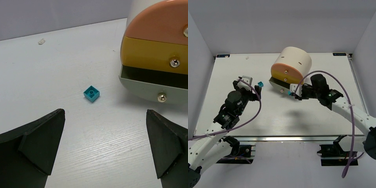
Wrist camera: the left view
In this image, is the small teal brick at [91, 94] narrower than 60mm? Write 1 for yes and 0 for no. -> 1
Which is farther from the spot the photo was taken from, the small teal brick at [91, 94] or the tiny scrap at [41, 41]? -> I think the tiny scrap.
What's the straight distance from the grey bottom drawer at [164, 92] over to the small teal brick at [91, 94]? -> I get 186mm.
